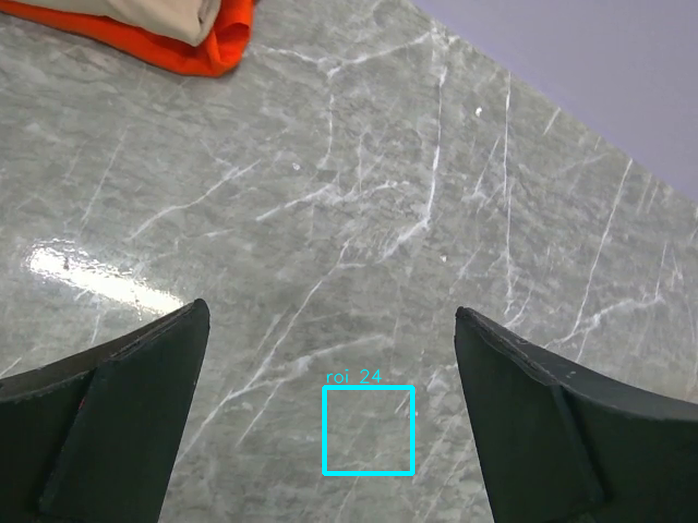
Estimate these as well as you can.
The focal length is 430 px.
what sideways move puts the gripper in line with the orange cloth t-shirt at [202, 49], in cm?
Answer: left: 12.0
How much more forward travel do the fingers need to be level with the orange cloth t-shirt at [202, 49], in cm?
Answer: 28.4
